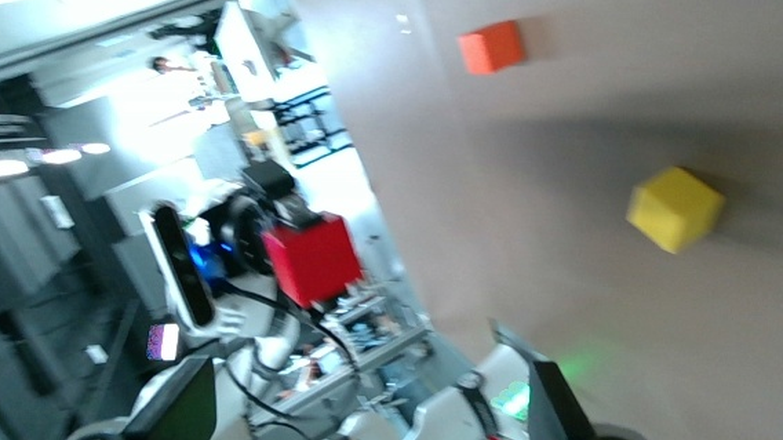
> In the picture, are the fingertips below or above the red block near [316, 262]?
Below
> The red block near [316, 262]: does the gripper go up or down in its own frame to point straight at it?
Down
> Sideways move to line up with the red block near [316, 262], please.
Left: 5.4 cm
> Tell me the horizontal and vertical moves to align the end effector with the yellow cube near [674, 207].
Right: 24.1 cm, up: 0.0 cm
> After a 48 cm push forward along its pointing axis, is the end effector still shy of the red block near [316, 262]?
No
